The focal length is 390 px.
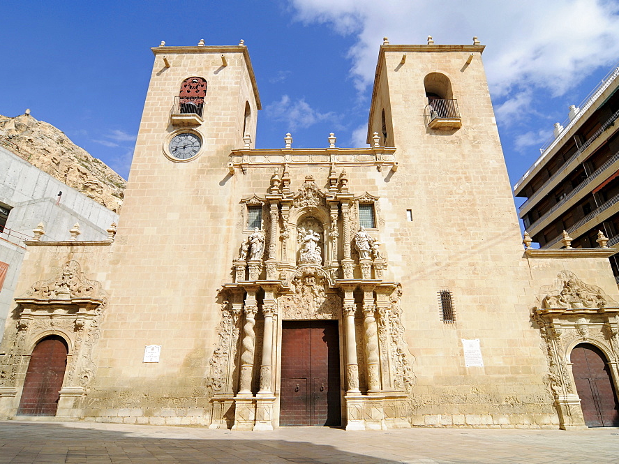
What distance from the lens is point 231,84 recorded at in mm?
19591

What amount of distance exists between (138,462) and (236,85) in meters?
17.4

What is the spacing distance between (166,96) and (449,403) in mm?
18636

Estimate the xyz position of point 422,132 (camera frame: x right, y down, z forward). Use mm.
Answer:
(5396, -4721, 18254)

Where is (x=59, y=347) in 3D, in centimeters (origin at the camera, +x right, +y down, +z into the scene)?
(-929, 431, 1481)

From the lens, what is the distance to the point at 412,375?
13.9m

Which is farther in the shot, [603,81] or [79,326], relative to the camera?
[603,81]

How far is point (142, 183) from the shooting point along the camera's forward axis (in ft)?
58.0

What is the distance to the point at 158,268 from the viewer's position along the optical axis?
15.9 meters

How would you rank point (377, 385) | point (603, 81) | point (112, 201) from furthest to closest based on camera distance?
point (112, 201), point (603, 81), point (377, 385)

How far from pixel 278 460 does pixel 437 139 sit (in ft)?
51.2

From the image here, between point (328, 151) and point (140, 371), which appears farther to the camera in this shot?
point (328, 151)

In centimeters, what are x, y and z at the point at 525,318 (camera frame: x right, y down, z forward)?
(830, 332, 1454)

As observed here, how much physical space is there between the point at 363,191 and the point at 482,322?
7191mm

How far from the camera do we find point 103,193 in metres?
44.4

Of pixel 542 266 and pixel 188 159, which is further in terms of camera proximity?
pixel 188 159

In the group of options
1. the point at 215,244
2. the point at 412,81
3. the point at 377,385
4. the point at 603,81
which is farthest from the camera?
the point at 603,81

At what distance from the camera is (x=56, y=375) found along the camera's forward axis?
14420 millimetres

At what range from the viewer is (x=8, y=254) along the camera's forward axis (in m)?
20.3

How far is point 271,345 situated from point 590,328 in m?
12.0

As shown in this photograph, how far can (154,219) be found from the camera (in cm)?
1688

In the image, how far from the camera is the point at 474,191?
1691 centimetres

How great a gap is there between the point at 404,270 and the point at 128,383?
11141mm
